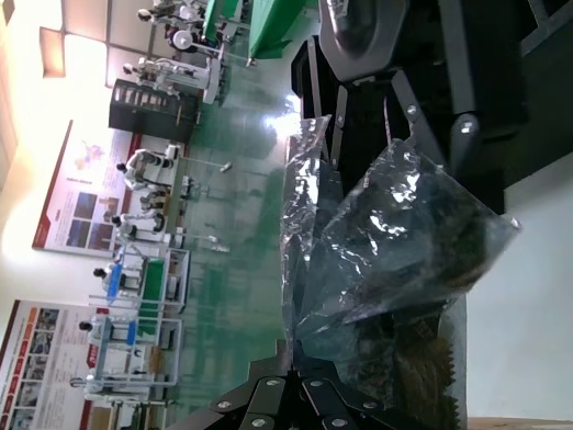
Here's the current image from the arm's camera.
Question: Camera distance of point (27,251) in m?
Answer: 6.88 metres

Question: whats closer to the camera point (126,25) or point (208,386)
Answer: point (208,386)

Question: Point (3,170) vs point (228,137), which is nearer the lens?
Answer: point (228,137)

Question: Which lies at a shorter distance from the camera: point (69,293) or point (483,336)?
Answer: point (483,336)

